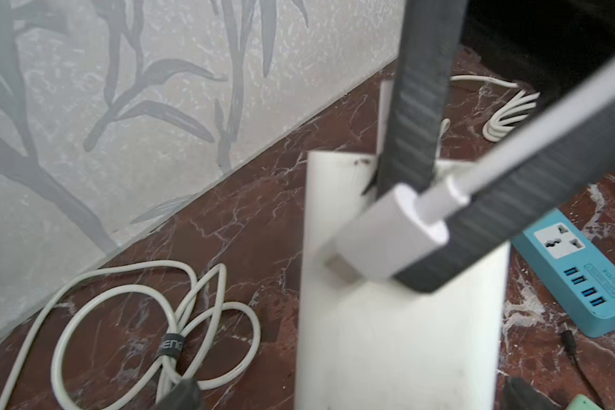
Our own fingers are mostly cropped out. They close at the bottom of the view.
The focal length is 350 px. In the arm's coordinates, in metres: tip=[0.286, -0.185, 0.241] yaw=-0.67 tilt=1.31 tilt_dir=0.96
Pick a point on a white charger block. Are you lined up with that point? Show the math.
White charger block: at (395, 346)
Going straight down, the gripper lands at: (350, 395)
Gap right in the image ≈ 0.015 m
Gap up in the image ≈ -0.002 m
Image right, in the arm's axes = (cos(yaw), sin(yaw)) = (cos(-0.67), sin(-0.67)) = (0.784, -0.621)
Image up, in the arm's axes = (-sin(yaw), cos(yaw)) = (0.621, 0.784)
Move = gap right × image right + gap up × image up = 0.015 × (0.784, -0.621) + (-0.002) × (0.621, 0.784) = (0.011, -0.011) m
Goal = tip + move = (0.286, -0.185) + (0.011, -0.011) = (0.297, -0.196) m
Length of the move = √(0.011² + (-0.011)²) = 0.016 m
Lined up (within 0.02 m)? 0.016 < 0.02, so yes
